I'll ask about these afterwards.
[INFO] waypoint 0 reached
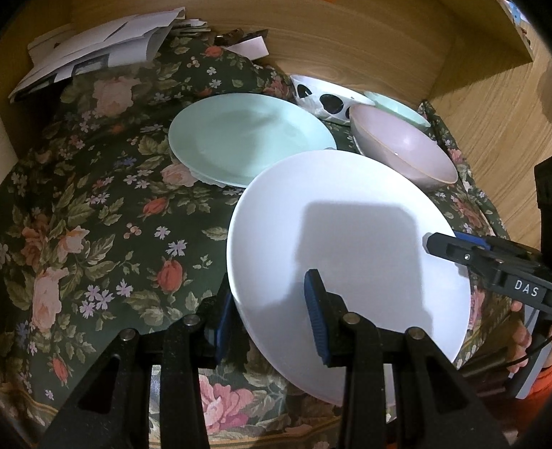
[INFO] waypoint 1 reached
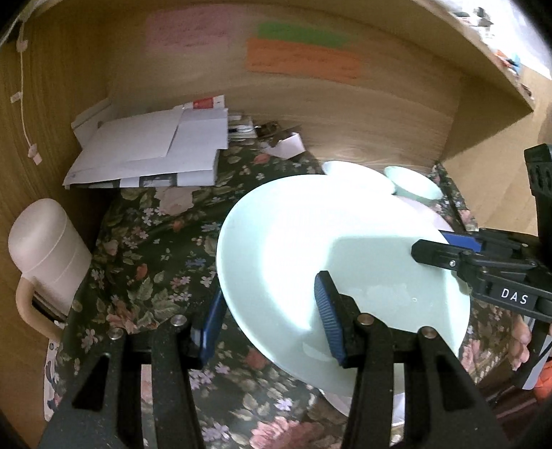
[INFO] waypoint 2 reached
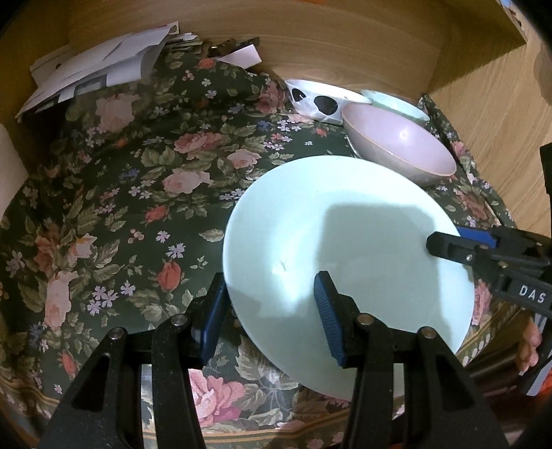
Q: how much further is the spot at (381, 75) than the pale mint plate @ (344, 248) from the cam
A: About 8.3 inches.
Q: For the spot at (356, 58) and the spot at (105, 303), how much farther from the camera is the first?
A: About 8.3 inches.
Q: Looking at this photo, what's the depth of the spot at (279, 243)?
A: About 5.6 inches.
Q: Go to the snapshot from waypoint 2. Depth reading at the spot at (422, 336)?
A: About 2.5 inches.
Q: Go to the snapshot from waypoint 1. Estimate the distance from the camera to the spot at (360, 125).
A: About 15.8 inches.
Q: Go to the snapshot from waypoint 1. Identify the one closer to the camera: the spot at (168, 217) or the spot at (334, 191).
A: The spot at (334, 191).
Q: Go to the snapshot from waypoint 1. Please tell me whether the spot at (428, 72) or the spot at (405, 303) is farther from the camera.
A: The spot at (428, 72).
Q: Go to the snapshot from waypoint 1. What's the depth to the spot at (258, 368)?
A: About 7.1 inches.
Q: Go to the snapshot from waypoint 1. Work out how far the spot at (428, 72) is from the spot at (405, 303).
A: About 19.2 inches.
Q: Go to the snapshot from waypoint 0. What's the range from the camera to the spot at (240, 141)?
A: About 9.1 inches.
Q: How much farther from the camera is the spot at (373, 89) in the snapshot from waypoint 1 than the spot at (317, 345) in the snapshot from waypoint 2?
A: 9.6 inches.
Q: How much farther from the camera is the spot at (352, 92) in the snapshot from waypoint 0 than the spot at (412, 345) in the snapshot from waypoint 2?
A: 10.8 inches.
